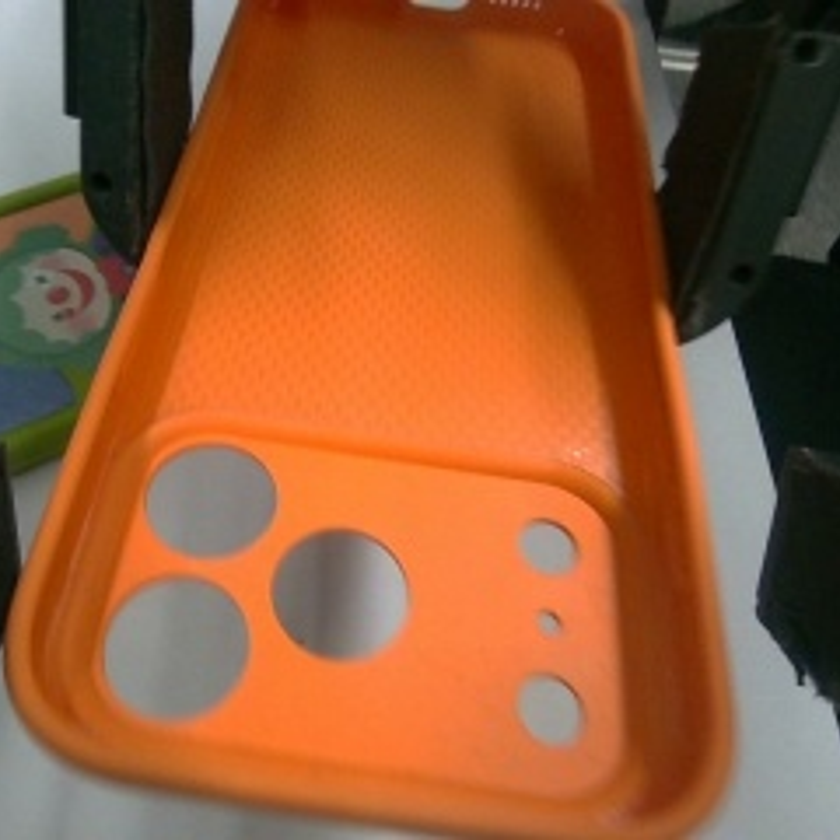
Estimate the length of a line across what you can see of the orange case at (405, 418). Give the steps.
Physical size ≈ 6.8 cm
Edge pixels: (85, 418), (687, 418)
Size in the image = 687 − 85 = 602 px
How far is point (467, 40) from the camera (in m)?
0.150
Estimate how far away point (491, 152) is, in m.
0.127
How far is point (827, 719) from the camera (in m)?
0.188
